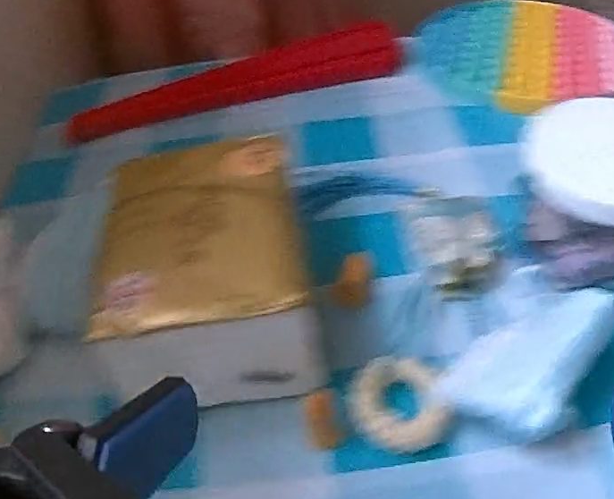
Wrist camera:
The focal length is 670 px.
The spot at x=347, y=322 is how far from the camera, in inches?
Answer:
~13.2 inches
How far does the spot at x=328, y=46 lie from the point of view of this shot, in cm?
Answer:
~53.0 centimetres
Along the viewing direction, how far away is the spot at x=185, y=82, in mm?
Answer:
~525 millimetres
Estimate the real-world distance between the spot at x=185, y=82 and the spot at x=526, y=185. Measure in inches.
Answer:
~12.3 inches
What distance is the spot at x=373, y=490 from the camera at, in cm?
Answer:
~26.3 centimetres
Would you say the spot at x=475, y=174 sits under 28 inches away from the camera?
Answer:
yes
